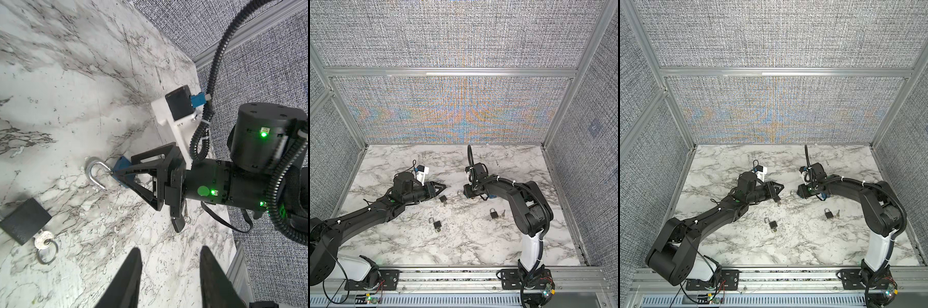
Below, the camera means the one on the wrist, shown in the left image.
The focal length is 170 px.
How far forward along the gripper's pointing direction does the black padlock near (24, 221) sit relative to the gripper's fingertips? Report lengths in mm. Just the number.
60
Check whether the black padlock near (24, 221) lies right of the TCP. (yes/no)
No
